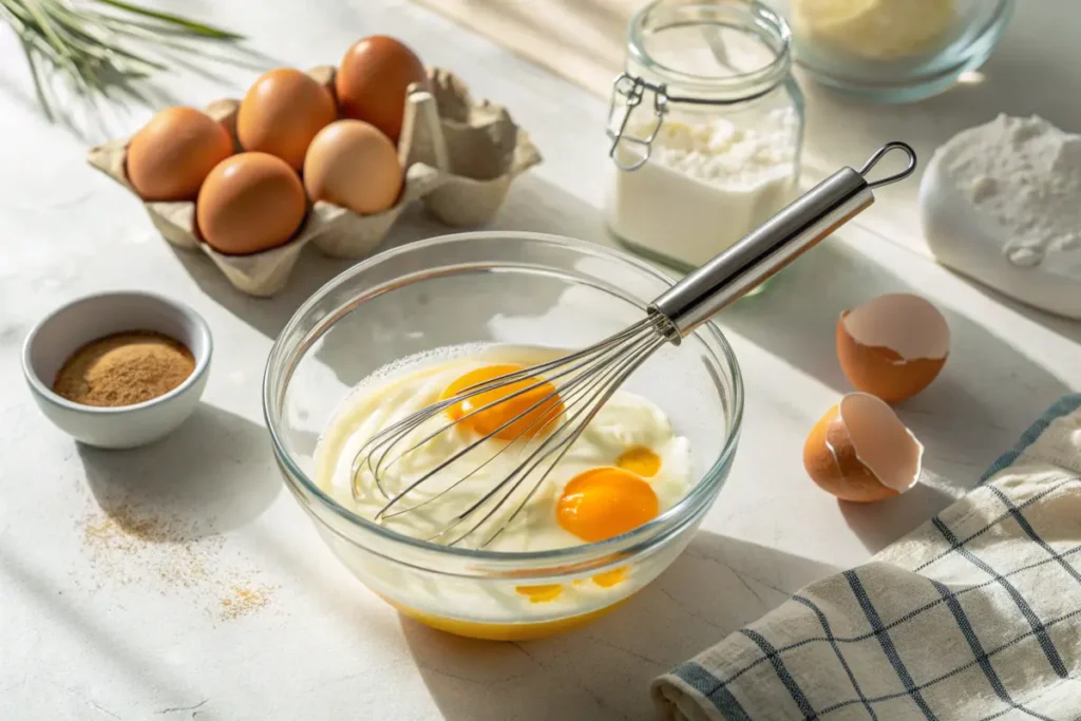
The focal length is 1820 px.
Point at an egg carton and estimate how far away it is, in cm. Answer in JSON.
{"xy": [433, 164], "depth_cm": 82.0}
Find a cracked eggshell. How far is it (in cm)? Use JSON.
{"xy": [863, 451], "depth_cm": 70.1}
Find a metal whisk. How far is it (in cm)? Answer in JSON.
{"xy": [603, 366], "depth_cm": 65.3}
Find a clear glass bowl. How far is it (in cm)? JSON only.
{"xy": [493, 314], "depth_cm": 76.6}
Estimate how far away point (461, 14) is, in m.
0.998
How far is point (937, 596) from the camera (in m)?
0.655
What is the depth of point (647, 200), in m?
0.806
